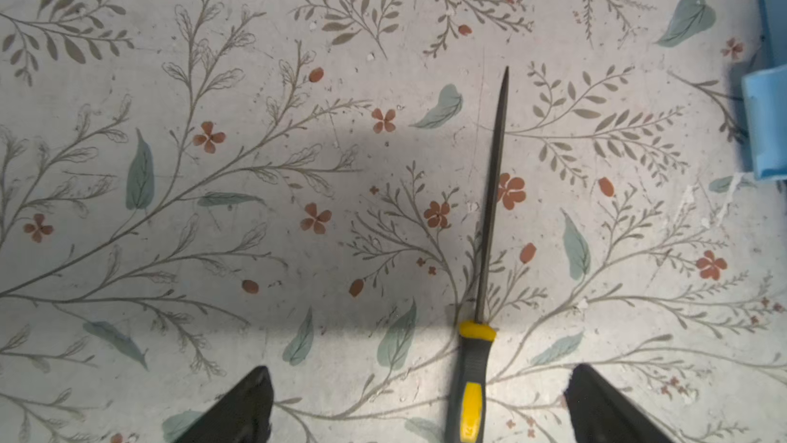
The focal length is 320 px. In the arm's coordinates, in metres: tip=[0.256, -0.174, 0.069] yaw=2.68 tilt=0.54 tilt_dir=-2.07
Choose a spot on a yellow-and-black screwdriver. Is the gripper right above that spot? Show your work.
Yellow-and-black screwdriver: pixel (463, 442)
Spot straight below the gripper: (414, 324)
Gap right in the image ≈ 0.020 m
Gap up in the image ≈ -0.042 m
Image right, in the arm's axes = (cos(yaw), sin(yaw)) = (cos(2.68), sin(2.68)) = (-0.895, 0.445)
Image up, in the arm's axes = (-sin(yaw), cos(yaw)) = (-0.445, -0.895)
Move = gap right × image right + gap up × image up = 0.020 × (-0.895, 0.445) + (-0.042) × (-0.445, -0.895) = (0.001, 0.046) m
New position = tip + move = (0.256, -0.174) + (0.001, 0.046) = (0.257, -0.128) m
Length of the move = √(0.001² + 0.046²) = 0.046 m
Lined up (within 0.02 m)? 0.046 ≥ 0.02, so no
